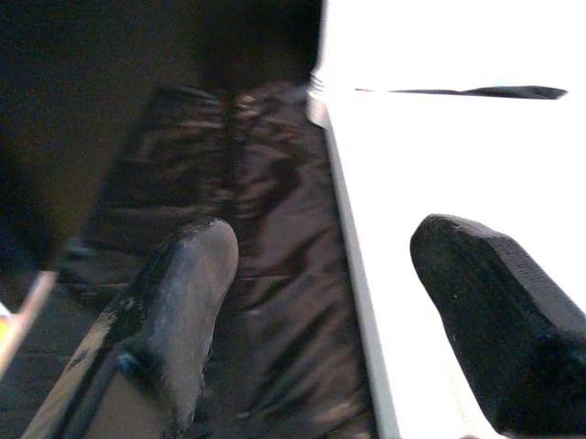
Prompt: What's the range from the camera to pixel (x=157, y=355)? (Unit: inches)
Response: 2.4

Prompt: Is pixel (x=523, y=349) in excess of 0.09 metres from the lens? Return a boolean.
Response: False

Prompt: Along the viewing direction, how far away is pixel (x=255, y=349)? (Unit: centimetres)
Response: 22.1

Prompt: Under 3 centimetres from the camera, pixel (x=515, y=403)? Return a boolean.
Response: False

